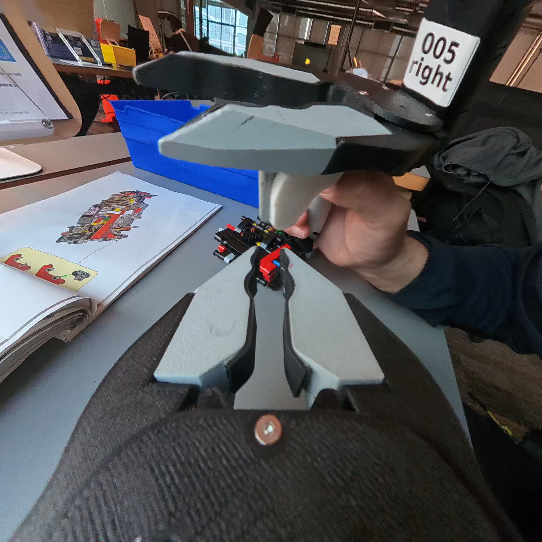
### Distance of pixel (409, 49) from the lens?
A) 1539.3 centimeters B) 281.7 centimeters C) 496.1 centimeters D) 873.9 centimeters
C)

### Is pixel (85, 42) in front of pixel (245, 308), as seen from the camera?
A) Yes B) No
B)

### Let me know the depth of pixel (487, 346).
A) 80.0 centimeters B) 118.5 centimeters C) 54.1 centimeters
B)

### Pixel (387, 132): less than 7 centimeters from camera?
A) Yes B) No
B)

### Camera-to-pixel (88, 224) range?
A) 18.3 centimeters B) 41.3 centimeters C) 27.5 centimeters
C)

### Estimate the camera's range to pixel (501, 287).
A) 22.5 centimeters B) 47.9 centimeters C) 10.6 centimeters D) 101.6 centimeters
A)

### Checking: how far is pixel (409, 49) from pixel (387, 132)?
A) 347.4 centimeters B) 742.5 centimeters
B)

